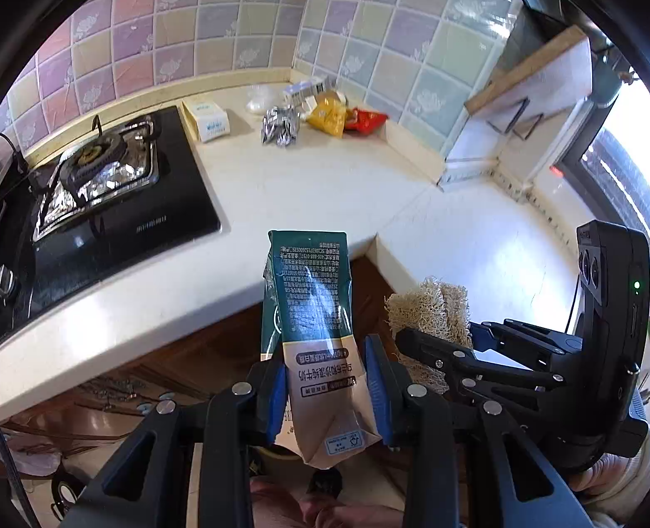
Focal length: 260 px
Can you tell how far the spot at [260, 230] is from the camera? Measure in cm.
~25.6 cm
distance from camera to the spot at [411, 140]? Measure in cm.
~39.0 cm
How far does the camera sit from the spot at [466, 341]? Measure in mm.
~152 mm
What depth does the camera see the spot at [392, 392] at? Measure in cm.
~7.5 cm
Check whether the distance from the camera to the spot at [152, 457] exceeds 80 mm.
no
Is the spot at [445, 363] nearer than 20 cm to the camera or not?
yes
